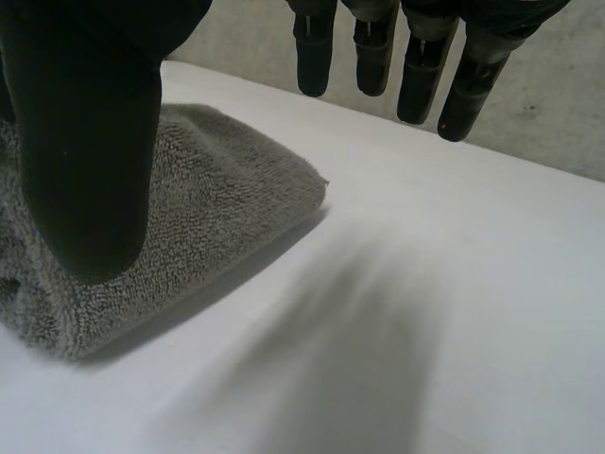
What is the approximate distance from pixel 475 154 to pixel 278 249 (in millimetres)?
402

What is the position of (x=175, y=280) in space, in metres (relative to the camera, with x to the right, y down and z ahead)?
(-0.084, 0.038, 0.253)

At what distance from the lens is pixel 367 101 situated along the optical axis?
2.314ft

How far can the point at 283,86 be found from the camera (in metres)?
0.808

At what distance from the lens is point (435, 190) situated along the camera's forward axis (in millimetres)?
459

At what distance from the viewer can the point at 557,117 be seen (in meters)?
0.541

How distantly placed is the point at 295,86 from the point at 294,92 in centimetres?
1.2

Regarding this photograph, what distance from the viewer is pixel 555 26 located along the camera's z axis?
515 mm

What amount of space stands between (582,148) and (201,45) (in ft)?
2.553

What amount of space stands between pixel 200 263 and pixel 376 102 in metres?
0.542

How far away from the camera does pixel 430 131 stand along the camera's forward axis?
64.5 centimetres

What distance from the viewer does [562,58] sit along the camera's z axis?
1.704ft

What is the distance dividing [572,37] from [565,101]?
0.276 ft

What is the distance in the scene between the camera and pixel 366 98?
70.3 cm

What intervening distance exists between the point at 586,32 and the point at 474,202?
0.297 meters

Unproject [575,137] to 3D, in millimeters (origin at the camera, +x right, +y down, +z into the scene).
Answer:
(400, -125, 534)

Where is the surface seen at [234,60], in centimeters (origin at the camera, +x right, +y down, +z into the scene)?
(-15.0, -38.3, 86.7)

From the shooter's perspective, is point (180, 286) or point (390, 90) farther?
point (390, 90)

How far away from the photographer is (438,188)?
1.518 feet
